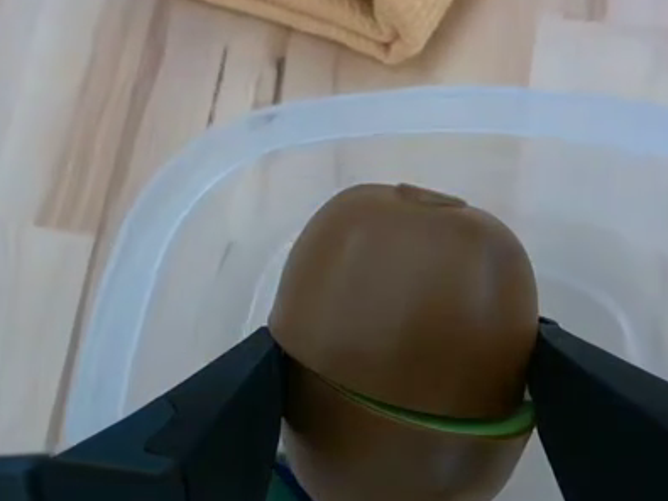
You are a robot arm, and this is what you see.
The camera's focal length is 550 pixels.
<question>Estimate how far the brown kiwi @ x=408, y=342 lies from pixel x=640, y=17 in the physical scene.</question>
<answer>Just about 14.4 centimetres.</answer>
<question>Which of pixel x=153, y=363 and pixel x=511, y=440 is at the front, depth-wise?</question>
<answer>Pixel x=511, y=440 is in front.</answer>
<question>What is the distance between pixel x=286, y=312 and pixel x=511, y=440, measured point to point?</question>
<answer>About 4.5 centimetres.</answer>
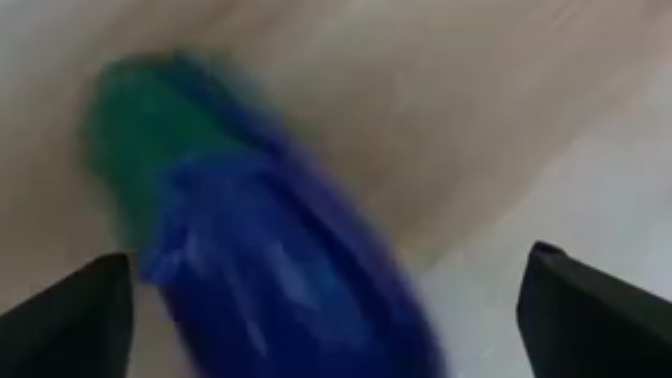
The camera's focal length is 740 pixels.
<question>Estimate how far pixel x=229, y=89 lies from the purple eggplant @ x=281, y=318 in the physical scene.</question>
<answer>Just about 3.4 centimetres.</answer>
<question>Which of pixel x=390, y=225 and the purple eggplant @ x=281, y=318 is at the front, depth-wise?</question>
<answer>The purple eggplant @ x=281, y=318 is in front.</answer>
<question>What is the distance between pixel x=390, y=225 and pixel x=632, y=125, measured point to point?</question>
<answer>About 4.4 centimetres.</answer>
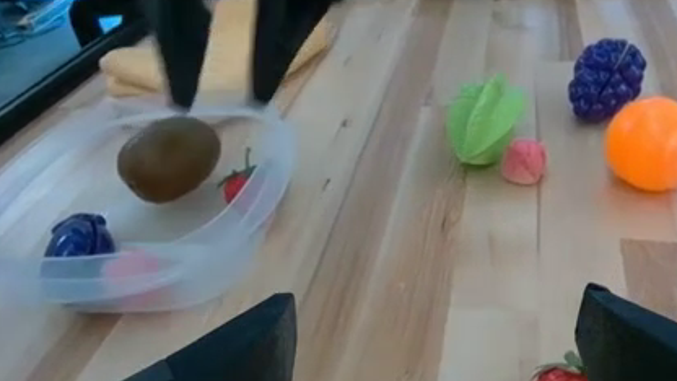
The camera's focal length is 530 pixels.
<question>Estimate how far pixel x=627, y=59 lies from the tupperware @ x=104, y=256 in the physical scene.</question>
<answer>Just about 34.6 centimetres.</answer>
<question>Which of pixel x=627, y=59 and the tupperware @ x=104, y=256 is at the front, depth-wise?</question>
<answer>The tupperware @ x=104, y=256 is in front.</answer>
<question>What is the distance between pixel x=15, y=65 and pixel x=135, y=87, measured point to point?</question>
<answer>About 330.6 centimetres.</answer>
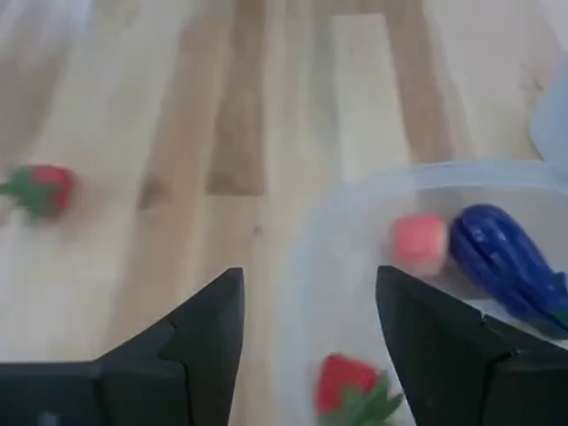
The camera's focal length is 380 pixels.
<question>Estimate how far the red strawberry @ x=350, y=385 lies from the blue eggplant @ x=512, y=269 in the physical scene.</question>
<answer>Just about 9.1 centimetres.</answer>
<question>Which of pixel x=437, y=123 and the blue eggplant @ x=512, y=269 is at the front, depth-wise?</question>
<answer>The blue eggplant @ x=512, y=269 is in front.</answer>
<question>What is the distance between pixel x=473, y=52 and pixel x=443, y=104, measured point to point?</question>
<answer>About 6.5 centimetres.</answer>
